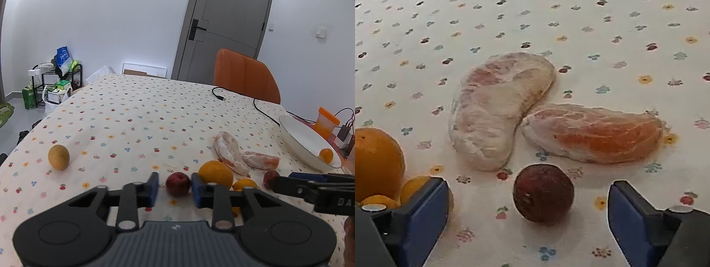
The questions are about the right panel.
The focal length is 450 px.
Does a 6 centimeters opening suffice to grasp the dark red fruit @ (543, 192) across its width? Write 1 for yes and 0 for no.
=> 1
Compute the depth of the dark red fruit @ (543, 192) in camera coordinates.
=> Its depth is about 18 centimeters.
